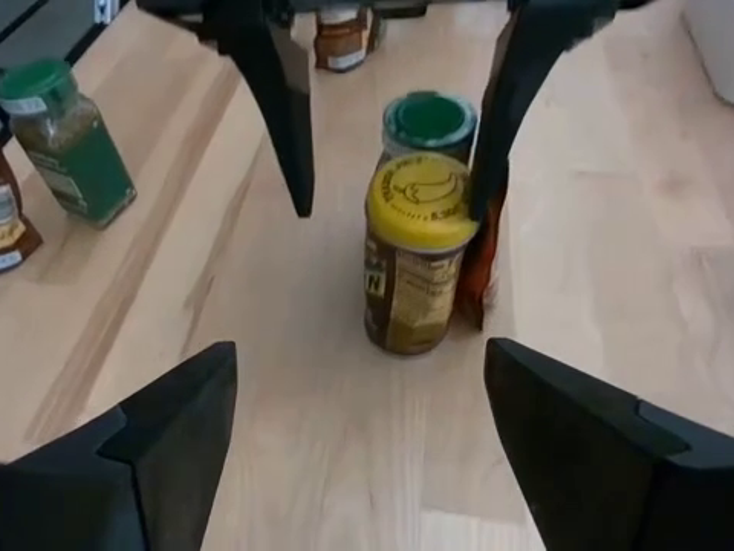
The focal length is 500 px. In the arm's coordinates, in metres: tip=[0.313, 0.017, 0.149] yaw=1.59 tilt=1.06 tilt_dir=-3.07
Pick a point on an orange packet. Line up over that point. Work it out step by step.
Orange packet: at (488, 267)
Going straight down, the gripper lands at: (362, 533)
Gap right in the image ~ 0.066 m
Gap up in the image ~ 0.098 m
Image right, in the arm's axes = (cos(yaw), sin(yaw)) = (cos(1.59), sin(1.59)) = (-0.019, 1.000)
Image up, in the arm's axes = (-sin(yaw), cos(yaw)) = (-1.000, -0.019)
Move = gap right * image right + gap up * image up = 0.066 * (-0.019, 1.000) + 0.098 * (-1.000, -0.019) = (-0.099, 0.064) m
Goal = tip + move = (0.313, 0.017) + (-0.099, 0.064) = (0.214, 0.081) m
Length of the move = sqrt((-0.099)**2 + 0.064**2) = 0.118 m
Lined up before the move (within 0.02 m)? 0.118 >= 0.02, so no
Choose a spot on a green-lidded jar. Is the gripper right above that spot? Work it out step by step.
Green-lidded jar: at (430, 123)
Going straight down, the gripper lands at: (362, 533)
Gap right in the image ~ 0.042 m
Gap up in the image ~ 0.151 m
Image right, in the arm's axes = (cos(yaw), sin(yaw)) = (cos(1.59), sin(1.59)) = (-0.019, 1.000)
Image up, in the arm's axes = (-sin(yaw), cos(yaw)) = (-1.000, -0.019)
Move = gap right * image right + gap up * image up = 0.042 * (-0.019, 1.000) + 0.151 * (-1.000, -0.019) = (-0.152, 0.039) m
Goal = tip + move = (0.313, 0.017) + (-0.152, 0.039) = (0.161, 0.056) m
Length of the move = sqrt((-0.152)**2 + 0.039**2) = 0.157 m
Lined up (within 0.02 m)? 0.157 >= 0.02, so no
